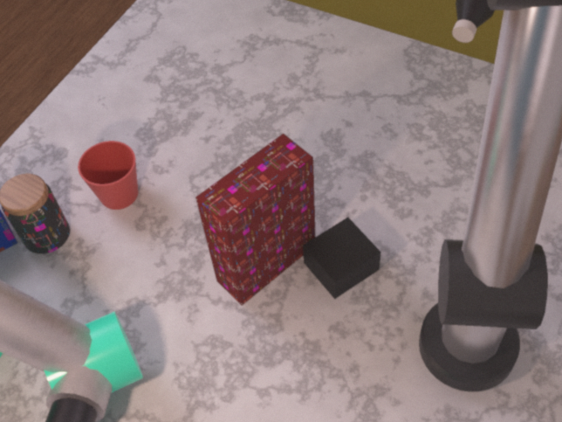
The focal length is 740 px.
The box at (341,257) is how far from the camera?
It's roughly 1.076 meters from the lens.
Estimate depth: pixel (30,100).
2.610 meters, roughly.
Find the distance between pixel (65,352) and the camera.
I'd say 0.916 meters.
what's the real distance the box at (341,257) to the jar at (34,213)
Somewhere around 0.452 meters.
Estimate the distance that separates pixel (292,247) and the bottle at (471,4).
approx 0.424 meters
closer one? pixel (111,357) / the jar at (34,213)
Pixel (111,357) is closer to the camera.
What is the depth value of pixel (292,247)?
1.099 meters, roughly.
Compare the depth of pixel (24,389) and pixel (323,195); which is closer to the camera?
That would be pixel (24,389).
